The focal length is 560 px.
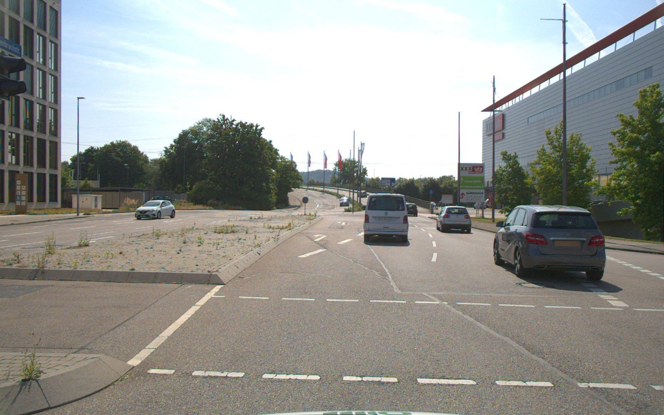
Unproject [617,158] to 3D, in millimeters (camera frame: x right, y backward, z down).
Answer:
(16133, -32187, -2494)

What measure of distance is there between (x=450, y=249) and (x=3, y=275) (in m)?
13.8

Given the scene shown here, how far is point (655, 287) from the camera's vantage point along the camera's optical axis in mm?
11124

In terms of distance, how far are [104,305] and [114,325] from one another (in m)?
1.28

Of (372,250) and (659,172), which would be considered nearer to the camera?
(372,250)

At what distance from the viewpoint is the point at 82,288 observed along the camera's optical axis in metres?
9.22

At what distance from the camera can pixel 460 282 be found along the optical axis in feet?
36.6

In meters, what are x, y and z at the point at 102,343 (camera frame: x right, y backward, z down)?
(-2.47, -5.89, 1.40)

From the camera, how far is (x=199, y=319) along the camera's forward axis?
23.8 feet

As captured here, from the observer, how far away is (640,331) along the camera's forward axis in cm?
712

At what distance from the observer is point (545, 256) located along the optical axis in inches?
439

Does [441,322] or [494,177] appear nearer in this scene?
[441,322]

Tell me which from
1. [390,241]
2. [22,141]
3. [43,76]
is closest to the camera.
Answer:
[390,241]

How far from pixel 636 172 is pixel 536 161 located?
13.6 meters

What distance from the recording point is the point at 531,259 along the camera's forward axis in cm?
1144

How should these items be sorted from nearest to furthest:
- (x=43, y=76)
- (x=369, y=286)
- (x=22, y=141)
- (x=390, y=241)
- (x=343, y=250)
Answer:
(x=369, y=286), (x=343, y=250), (x=390, y=241), (x=22, y=141), (x=43, y=76)

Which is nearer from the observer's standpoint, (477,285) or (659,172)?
(477,285)

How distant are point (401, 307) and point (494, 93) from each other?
133ft

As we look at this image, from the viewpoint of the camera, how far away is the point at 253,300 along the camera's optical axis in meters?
8.59

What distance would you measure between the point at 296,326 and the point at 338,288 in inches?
121

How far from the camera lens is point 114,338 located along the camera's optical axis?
20.1ft

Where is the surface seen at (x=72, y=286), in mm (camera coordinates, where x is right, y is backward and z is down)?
(-4437, -9335, 1314)

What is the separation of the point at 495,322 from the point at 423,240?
17.5 meters
